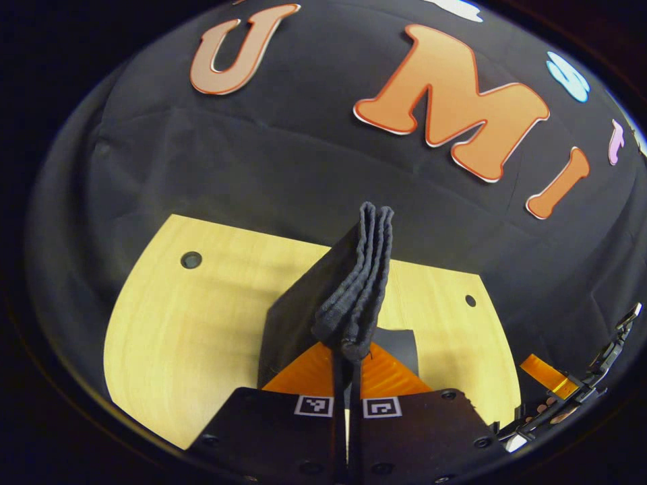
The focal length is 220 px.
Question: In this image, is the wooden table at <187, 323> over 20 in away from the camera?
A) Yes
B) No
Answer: B

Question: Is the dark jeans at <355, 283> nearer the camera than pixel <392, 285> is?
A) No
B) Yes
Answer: B

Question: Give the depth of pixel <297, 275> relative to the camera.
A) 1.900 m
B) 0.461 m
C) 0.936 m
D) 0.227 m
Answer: B

